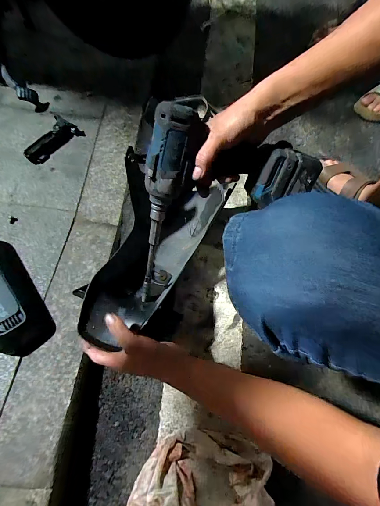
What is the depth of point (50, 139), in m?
0.637
